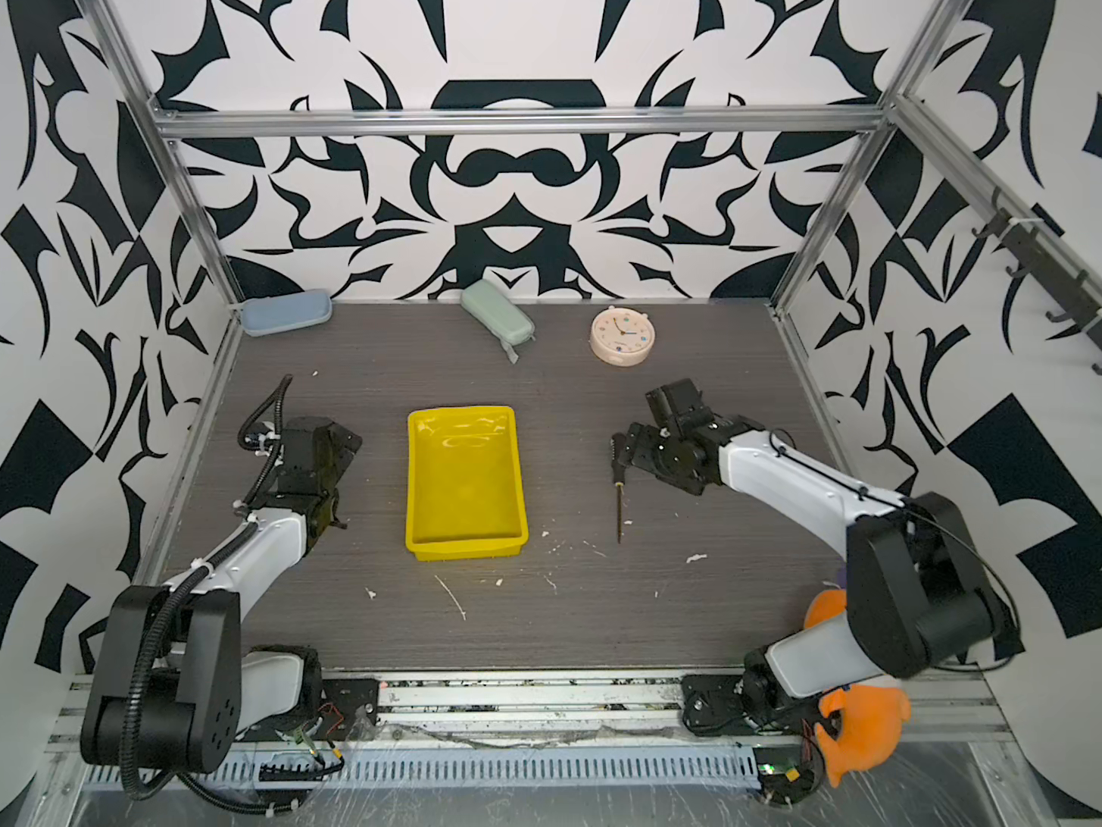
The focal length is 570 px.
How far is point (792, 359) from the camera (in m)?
1.19
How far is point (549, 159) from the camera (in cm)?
102.5
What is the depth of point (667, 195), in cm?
109.1
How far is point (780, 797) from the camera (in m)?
0.69
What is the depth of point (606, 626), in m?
0.83
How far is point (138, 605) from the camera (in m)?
0.44
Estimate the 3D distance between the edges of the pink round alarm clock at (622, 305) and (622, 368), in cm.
13.9
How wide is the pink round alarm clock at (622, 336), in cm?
13.7
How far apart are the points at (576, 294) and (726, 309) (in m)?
0.32
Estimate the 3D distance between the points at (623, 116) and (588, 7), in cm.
18.9
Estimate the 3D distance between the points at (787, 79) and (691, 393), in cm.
57.3
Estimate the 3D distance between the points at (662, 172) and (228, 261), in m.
0.88
